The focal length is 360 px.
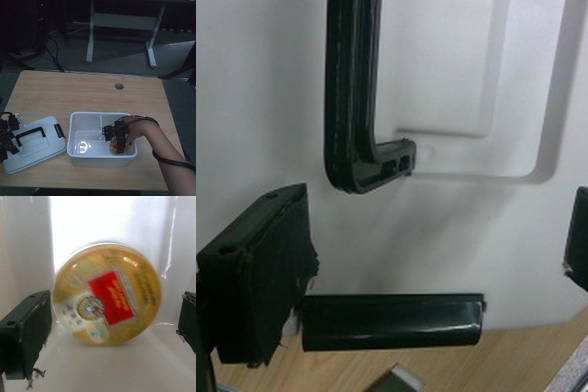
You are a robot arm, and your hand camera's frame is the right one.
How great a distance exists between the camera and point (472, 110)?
0.400 ft

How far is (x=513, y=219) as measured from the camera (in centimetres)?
13.1

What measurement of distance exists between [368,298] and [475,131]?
0.073m

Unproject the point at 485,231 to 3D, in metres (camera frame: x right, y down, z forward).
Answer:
(0.035, 0.013, 0.131)

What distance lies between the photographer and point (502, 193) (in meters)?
0.128

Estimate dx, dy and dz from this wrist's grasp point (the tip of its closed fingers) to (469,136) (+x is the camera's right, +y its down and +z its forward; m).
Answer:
(0.013, -0.029, 0.011)

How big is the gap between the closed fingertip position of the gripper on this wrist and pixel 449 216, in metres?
0.017

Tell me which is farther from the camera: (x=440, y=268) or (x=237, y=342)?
(x=440, y=268)

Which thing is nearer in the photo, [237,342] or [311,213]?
[237,342]

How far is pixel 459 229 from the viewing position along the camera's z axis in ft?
0.427

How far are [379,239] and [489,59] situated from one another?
0.073m

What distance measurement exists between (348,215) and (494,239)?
55 mm

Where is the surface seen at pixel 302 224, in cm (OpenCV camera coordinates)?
(-2.3, 0.7, 9.4)

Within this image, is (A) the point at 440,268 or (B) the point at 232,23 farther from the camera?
(A) the point at 440,268

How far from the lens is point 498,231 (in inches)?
5.19

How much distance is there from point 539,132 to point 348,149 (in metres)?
0.083

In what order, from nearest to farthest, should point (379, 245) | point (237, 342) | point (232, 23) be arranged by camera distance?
1. point (237, 342)
2. point (232, 23)
3. point (379, 245)

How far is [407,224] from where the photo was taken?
12.7 centimetres

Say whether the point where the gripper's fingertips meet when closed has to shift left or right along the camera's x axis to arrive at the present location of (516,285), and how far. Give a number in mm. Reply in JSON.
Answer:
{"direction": "right", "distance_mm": 35}

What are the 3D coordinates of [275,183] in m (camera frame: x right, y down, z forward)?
(-0.038, -0.004, 0.117)

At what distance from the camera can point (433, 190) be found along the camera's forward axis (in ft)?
0.411

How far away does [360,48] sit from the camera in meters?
0.072

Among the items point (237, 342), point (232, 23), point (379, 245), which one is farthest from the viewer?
point (379, 245)

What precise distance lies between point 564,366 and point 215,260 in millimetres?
185

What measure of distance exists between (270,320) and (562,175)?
10.9cm

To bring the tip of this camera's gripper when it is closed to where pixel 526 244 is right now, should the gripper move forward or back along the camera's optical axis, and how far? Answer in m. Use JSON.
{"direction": "forward", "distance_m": 0.021}

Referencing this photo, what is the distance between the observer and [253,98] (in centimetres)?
11.0
